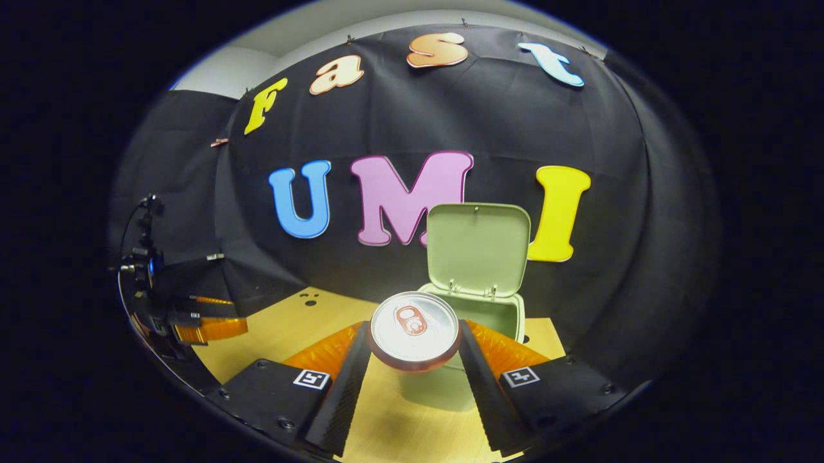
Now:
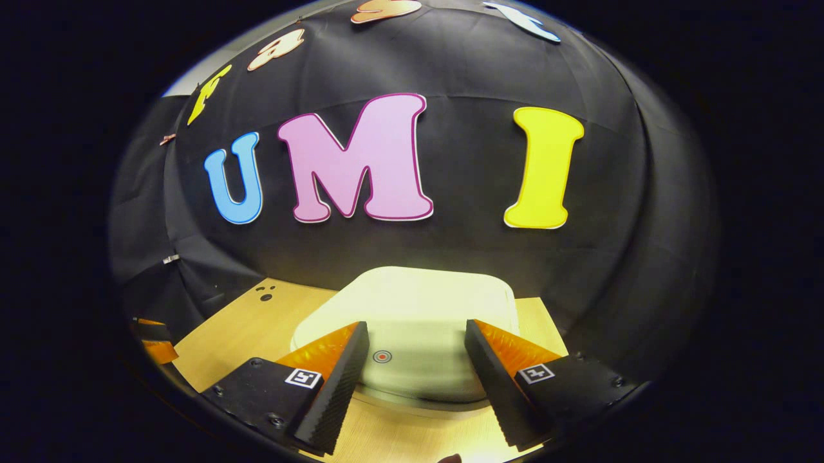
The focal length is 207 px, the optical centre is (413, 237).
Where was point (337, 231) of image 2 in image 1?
[391, 254]
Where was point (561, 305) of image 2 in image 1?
[567, 325]
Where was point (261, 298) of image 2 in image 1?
[306, 303]
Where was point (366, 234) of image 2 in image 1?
[416, 259]
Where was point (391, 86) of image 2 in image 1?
[446, 142]
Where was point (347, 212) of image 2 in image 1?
[405, 241]
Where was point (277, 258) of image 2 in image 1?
[327, 270]
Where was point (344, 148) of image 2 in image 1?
[408, 191]
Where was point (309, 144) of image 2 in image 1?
[379, 182]
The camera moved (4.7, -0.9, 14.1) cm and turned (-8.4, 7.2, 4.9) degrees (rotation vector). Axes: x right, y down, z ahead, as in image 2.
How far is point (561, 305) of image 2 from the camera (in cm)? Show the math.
Same point in image 1: (567, 325)
Lens distortion: too large to triangulate
Depth by eye ≈ 51.5 cm
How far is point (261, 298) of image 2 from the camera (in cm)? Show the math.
Same point in image 1: (306, 303)
Lens distortion: too large to triangulate
Depth by eye ≈ 60.7 cm
